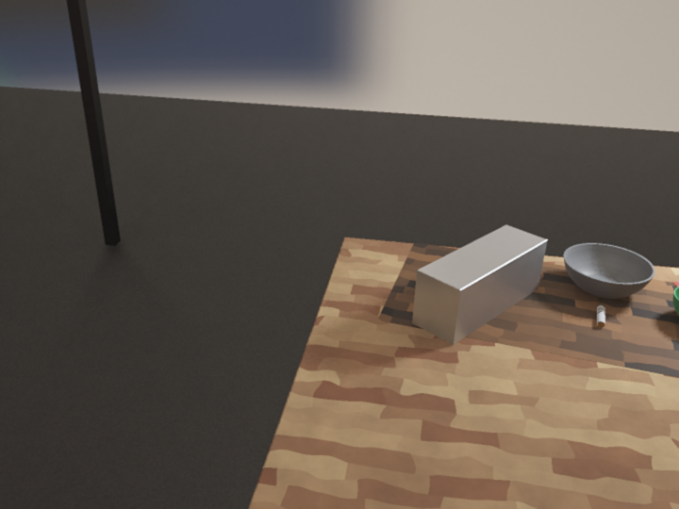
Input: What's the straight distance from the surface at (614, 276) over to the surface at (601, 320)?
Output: 146 mm.
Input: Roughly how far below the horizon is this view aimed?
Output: 27°.
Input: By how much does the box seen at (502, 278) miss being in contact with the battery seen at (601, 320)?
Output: 89 mm.
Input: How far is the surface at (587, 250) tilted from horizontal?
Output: 71°.
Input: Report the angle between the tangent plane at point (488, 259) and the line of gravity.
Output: 90°.
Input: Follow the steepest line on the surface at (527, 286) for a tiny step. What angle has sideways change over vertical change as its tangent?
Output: 0°.
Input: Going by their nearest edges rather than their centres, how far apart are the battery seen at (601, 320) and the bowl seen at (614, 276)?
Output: 20 mm.
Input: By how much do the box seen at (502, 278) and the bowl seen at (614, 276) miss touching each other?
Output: 36 mm.
